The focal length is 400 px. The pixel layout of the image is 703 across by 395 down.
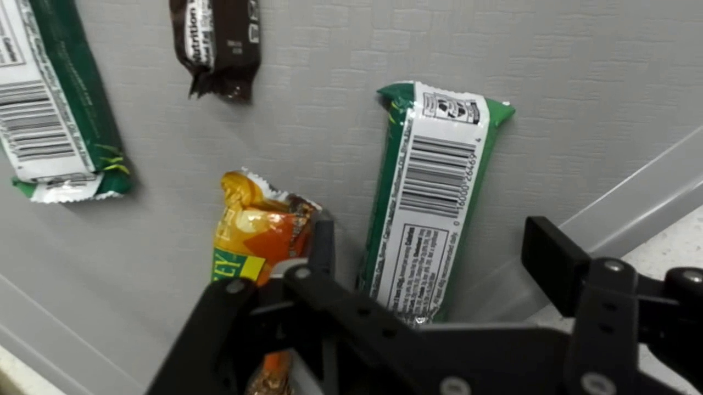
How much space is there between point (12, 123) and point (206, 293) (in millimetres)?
125

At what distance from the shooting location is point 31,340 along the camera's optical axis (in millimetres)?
215

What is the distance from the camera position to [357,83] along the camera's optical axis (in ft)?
0.57

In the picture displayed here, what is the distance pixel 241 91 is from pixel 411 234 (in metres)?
0.10

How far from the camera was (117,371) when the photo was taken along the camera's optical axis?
23.1cm

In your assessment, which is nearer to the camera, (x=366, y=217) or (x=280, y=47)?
(x=280, y=47)

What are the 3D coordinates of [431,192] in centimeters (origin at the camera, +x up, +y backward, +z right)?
(0.0, -16.5, 3.1)

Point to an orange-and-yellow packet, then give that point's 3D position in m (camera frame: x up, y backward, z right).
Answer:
[258,231], at (-0.016, -0.171, -0.041)

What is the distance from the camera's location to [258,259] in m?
0.17

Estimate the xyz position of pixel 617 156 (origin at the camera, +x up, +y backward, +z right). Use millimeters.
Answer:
(16, -177, 116)

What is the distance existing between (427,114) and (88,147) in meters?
0.14

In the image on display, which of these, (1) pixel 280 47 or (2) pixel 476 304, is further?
(2) pixel 476 304

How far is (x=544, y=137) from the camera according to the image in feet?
0.58

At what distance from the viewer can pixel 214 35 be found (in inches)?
5.64

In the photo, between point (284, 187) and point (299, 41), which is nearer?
point (299, 41)

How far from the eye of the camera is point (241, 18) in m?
0.15

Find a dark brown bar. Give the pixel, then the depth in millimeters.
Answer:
(219, 44), 146 millimeters

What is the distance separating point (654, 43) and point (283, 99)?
15.4 cm

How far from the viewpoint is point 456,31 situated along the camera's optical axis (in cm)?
16.4
